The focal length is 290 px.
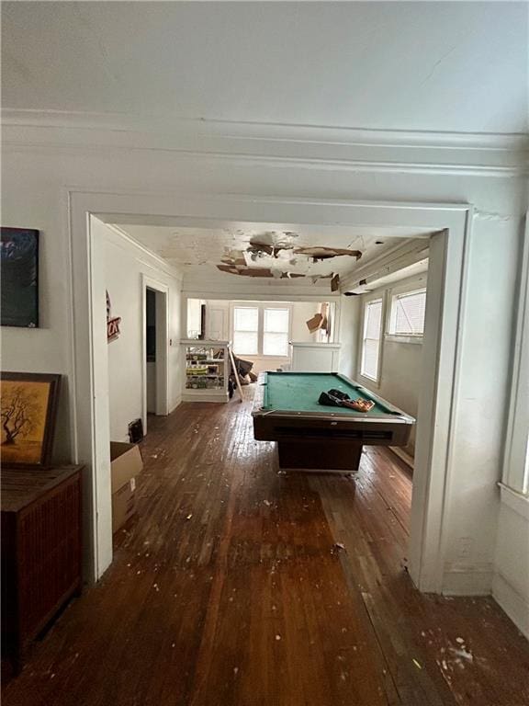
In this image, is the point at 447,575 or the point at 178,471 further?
the point at 178,471

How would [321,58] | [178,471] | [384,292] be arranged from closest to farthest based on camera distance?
[321,58] < [178,471] < [384,292]

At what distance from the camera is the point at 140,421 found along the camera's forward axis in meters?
3.76

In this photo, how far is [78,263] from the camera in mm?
1496

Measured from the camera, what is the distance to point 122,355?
10.8 feet

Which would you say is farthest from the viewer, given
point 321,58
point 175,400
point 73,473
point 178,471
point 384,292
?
point 175,400

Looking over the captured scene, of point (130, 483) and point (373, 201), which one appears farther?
point (130, 483)

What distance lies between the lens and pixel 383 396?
432 cm

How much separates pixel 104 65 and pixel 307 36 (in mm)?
788

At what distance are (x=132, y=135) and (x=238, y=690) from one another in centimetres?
251

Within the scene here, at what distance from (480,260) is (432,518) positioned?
4.64 ft

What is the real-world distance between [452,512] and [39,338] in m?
2.41

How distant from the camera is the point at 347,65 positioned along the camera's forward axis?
3.61 ft

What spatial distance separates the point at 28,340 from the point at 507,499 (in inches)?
105

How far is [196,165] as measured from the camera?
1504mm

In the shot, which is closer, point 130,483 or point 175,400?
point 130,483

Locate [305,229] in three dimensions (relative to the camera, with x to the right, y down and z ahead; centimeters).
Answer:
(22, -68, 161)

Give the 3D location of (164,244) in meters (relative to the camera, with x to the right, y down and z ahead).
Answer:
(-1.25, -1.35, 3.67)

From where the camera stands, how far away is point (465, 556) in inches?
64.7

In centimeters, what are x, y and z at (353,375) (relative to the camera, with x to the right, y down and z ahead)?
(176, 45, 580)

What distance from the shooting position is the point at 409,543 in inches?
73.3

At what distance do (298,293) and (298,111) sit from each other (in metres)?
4.55

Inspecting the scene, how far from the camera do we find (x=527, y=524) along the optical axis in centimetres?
146
